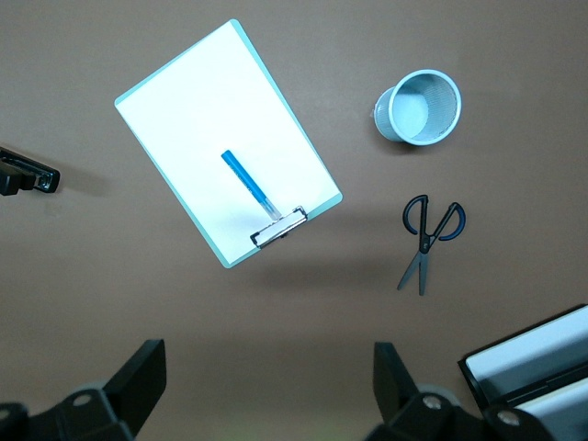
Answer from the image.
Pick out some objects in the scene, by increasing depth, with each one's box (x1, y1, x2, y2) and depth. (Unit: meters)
- black stapler: [0, 145, 60, 196], 0.486 m
- blue mesh pen cup: [374, 69, 461, 146], 0.517 m
- blue clipboard: [115, 19, 343, 267], 0.527 m
- blue marker: [221, 150, 282, 221], 0.533 m
- scissors: [398, 195, 466, 296], 0.569 m

